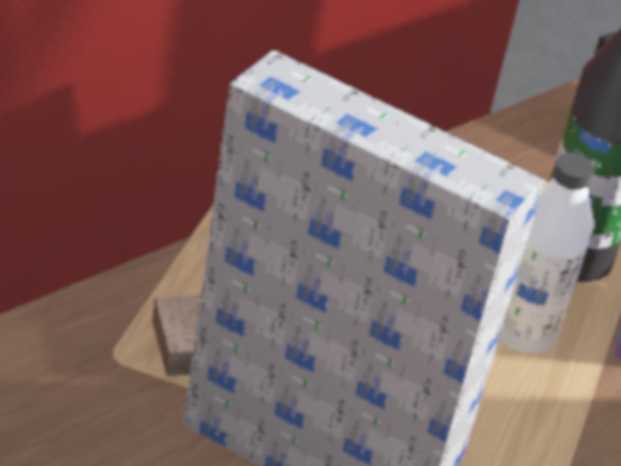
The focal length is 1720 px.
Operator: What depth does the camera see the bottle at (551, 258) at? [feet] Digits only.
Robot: 4.3
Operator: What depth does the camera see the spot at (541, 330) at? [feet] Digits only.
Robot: 4.5
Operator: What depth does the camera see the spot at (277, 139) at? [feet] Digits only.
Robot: 3.6
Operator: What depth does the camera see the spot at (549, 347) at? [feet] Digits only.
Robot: 4.6
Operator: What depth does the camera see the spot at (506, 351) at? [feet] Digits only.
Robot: 4.6
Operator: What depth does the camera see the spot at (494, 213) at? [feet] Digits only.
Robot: 3.4
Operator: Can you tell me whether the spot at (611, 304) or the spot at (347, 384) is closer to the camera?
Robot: spot at (347, 384)
